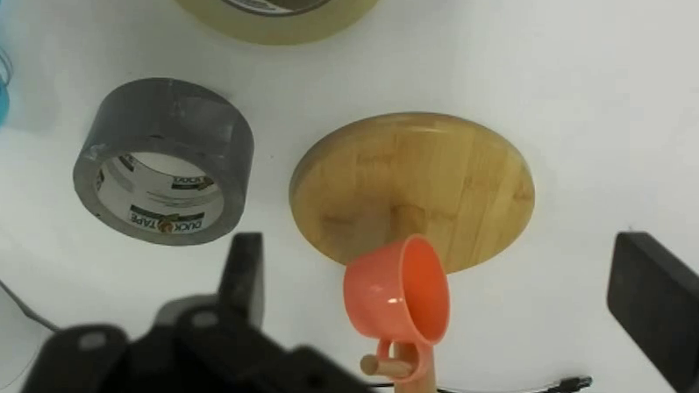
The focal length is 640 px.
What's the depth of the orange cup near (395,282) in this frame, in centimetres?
It's roughly 32.6 cm from the lens.

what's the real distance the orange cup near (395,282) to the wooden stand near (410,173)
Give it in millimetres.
Estimated: 91 mm.

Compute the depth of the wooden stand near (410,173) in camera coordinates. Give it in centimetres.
Estimated at 39.6 cm.

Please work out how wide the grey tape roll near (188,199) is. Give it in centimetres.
Just about 9.5 cm.

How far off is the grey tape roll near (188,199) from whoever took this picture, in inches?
16.7 in.

